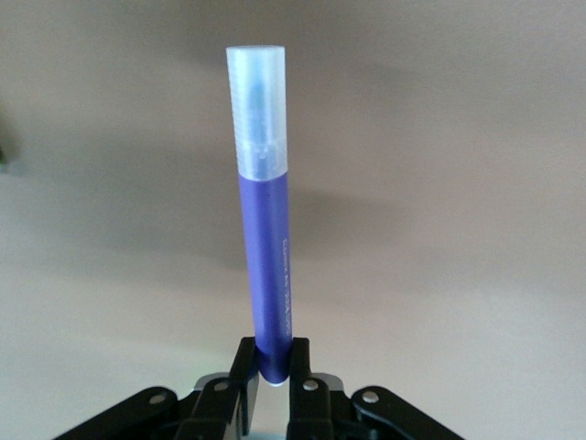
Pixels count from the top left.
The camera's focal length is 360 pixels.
depth of point (173,358) relative to point (72,16), how much more Answer: roughly 6.3 inches
Next: point (301,79) or the dark purple pen seen at (266,247), which is closer to the camera? Answer: the dark purple pen seen at (266,247)
is the camera less than 7 inches away from point (524,97)
(Y/N) Answer: Y
